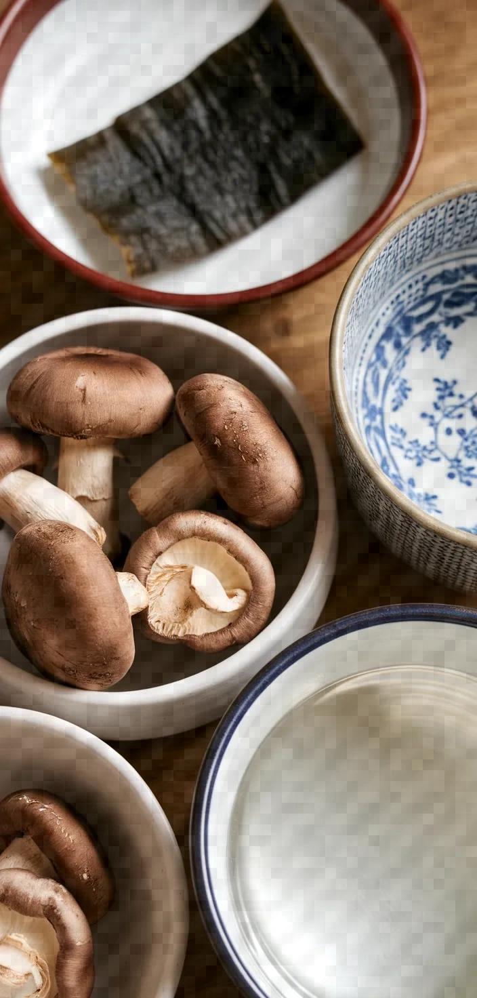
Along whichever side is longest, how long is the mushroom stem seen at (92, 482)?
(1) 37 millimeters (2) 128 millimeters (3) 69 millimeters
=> 1
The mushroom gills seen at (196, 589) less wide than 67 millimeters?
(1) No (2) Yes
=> 2
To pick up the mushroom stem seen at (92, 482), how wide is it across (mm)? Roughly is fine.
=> 15 millimeters
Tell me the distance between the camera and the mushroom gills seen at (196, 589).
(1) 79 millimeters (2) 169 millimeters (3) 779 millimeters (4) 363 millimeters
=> 4
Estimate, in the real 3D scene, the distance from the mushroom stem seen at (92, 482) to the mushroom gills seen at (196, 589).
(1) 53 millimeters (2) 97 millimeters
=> 1
